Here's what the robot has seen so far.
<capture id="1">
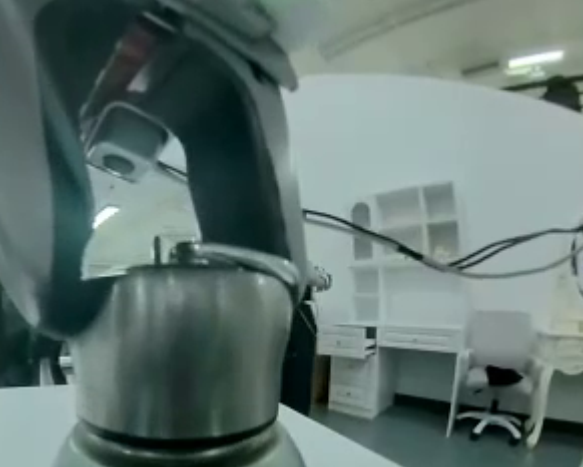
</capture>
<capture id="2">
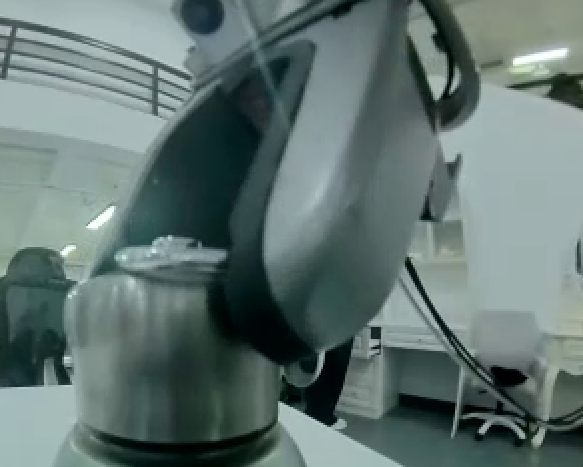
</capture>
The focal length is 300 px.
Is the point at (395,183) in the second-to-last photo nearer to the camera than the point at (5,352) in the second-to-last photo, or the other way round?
the point at (5,352) in the second-to-last photo
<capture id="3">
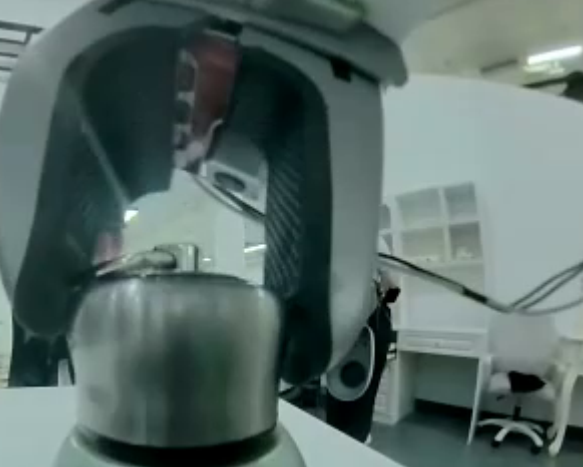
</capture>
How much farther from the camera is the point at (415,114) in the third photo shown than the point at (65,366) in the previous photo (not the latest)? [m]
2.42 m
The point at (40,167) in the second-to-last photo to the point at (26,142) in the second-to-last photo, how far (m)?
0.71 m
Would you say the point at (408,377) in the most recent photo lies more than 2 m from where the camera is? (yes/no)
yes
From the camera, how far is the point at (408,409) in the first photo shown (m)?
3.20 m
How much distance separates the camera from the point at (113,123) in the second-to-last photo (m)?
2.56 m
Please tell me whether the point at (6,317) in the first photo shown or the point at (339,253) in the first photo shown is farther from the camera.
the point at (339,253) in the first photo shown
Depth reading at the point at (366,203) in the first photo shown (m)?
3.56 m
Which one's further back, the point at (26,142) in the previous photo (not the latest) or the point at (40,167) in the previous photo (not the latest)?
the point at (40,167) in the previous photo (not the latest)
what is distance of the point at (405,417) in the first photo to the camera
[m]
2.96 m
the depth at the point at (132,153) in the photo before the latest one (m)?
2.75 m
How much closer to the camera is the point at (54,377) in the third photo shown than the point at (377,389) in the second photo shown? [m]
2.17 m
